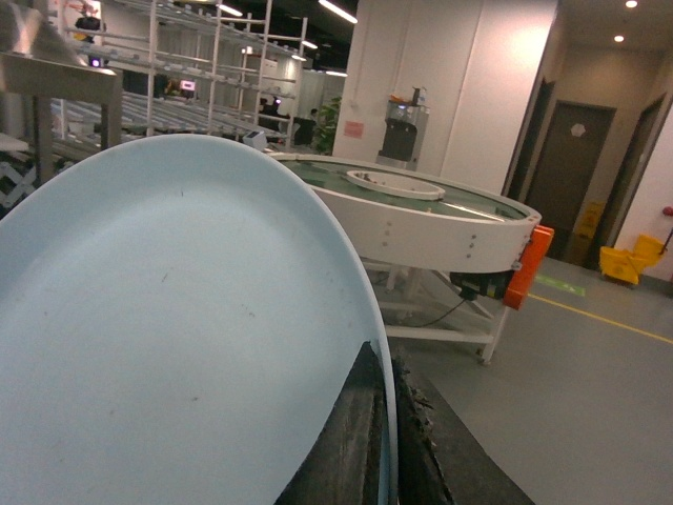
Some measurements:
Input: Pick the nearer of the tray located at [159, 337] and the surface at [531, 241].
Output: tray located at [159, 337]
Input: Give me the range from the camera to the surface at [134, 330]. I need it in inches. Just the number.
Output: 5.4
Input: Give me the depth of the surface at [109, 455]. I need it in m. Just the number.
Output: 0.124
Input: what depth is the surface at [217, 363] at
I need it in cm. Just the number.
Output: 12.3
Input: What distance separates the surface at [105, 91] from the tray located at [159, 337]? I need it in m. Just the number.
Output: 1.200
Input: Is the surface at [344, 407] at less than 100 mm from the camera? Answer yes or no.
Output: Yes.
